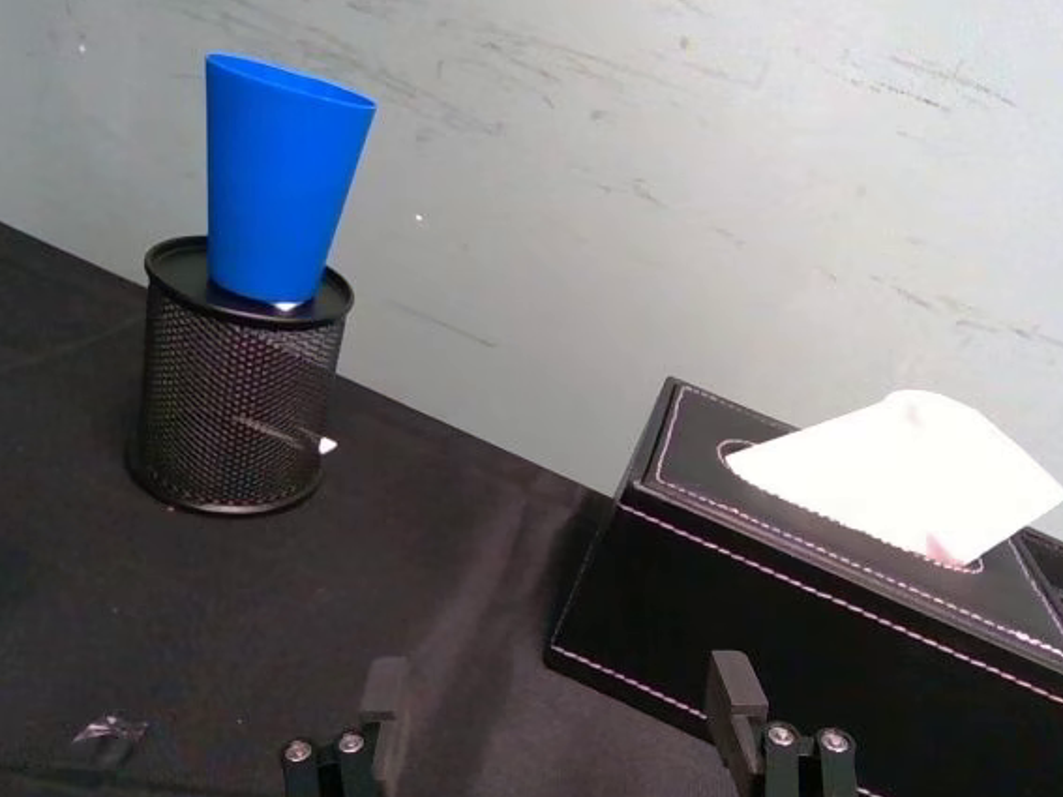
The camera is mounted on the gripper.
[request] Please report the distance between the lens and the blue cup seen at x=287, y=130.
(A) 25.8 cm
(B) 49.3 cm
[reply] A
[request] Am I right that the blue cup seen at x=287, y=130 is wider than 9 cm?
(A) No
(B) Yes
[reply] A
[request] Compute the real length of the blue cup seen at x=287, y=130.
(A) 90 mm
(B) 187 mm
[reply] A
